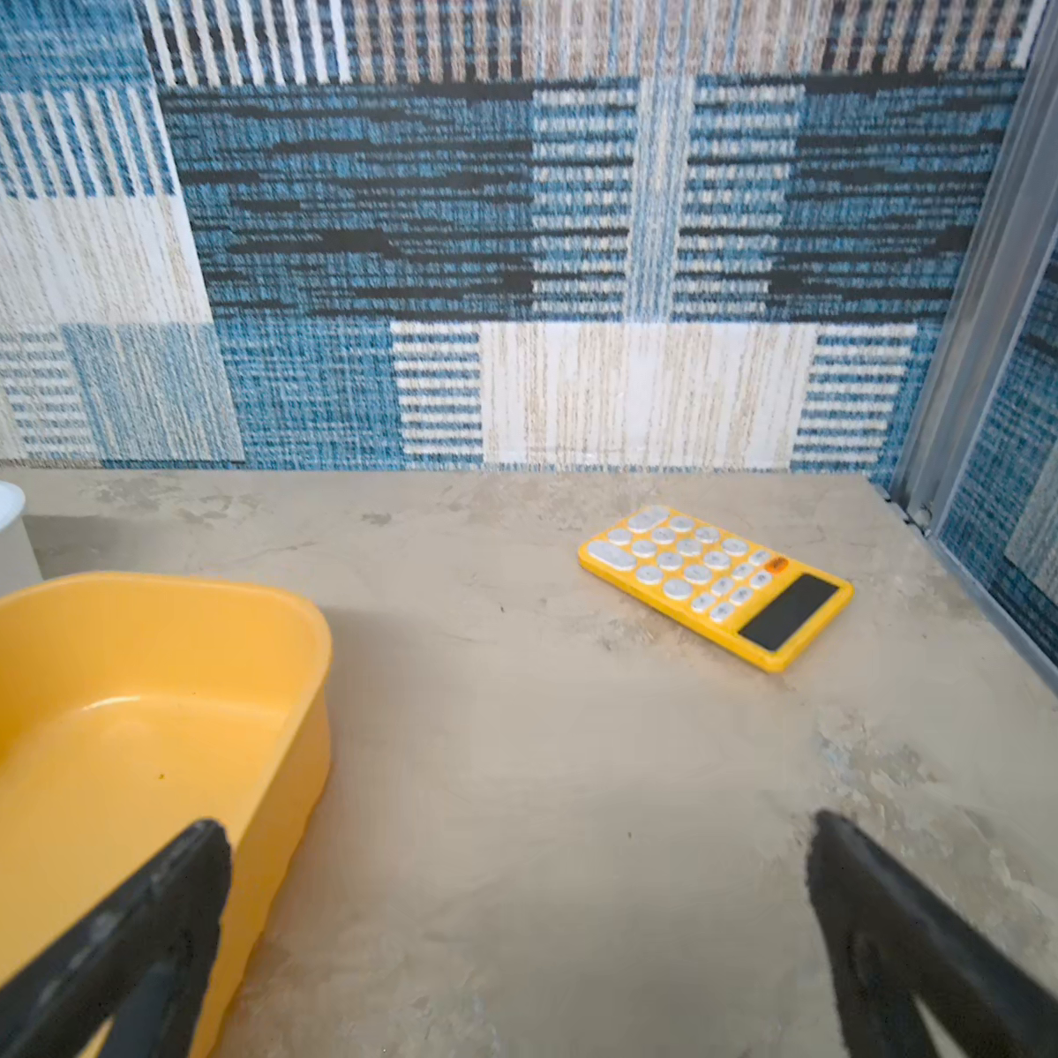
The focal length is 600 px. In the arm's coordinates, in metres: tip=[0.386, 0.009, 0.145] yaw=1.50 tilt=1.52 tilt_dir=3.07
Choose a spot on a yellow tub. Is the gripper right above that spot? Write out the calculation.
Yellow tub: at (113, 710)
Spot straight below the gripper: below the image
Gap right in the image ≈ -0.189 m
Gap up in the image ≈ 0.147 m
Image right, in the arm's axes = (cos(yaw), sin(yaw)) = (cos(1.50), sin(1.50)) = (0.071, 0.997)
Image up, in the arm's axes = (-sin(yaw), cos(yaw)) = (-0.997, 0.071)
Move = gap right × image right + gap up × image up = -0.189 × (0.071, 0.997) + 0.147 × (-0.997, 0.071) = (-0.160, -0.178) m
Goal = tip + move = (0.386, 0.009) + (-0.160, -0.178) = (0.226, -0.169) m
Distance to move = √((-0.160)² + (-0.178)²) = 0.239 m
Lined up (within 0.02 m)? 0.239 ≥ 0.02, so no
